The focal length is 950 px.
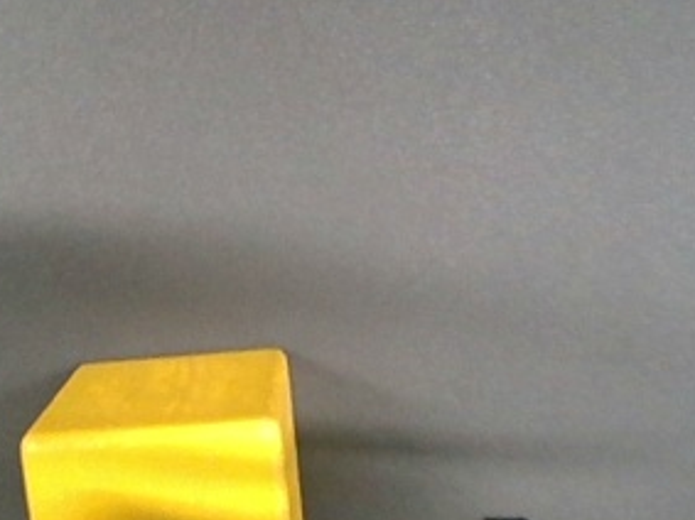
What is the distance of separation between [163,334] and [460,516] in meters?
0.083

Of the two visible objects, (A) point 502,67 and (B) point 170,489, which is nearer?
(B) point 170,489

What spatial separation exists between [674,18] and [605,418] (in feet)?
0.303

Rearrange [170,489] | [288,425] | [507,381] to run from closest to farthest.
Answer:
[170,489], [288,425], [507,381]

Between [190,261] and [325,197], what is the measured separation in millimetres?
35

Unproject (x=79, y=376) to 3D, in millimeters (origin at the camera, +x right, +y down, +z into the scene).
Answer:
(-60, 26, 210)

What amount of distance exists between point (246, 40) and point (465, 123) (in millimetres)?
53

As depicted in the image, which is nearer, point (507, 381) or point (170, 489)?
point (170, 489)

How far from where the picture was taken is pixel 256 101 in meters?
0.214

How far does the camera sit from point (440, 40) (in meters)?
0.214

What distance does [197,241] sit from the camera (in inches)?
8.58

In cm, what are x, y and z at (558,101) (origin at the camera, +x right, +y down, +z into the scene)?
(4.7, -3.6, 21.8)

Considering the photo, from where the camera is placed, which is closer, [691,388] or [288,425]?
[288,425]

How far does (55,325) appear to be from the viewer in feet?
0.719

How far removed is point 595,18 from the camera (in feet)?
0.707

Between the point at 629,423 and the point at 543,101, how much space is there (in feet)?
0.255

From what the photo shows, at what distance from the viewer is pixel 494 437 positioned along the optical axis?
0.230 metres

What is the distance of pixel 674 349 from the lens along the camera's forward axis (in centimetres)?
22.9

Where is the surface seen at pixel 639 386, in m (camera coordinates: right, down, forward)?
(0.067, 0.029, 0.230)

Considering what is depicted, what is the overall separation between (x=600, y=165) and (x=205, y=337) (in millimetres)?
98

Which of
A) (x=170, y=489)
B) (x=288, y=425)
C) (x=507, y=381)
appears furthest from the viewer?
(x=507, y=381)

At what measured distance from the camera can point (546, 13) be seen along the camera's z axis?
215 mm

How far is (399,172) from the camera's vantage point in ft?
0.716
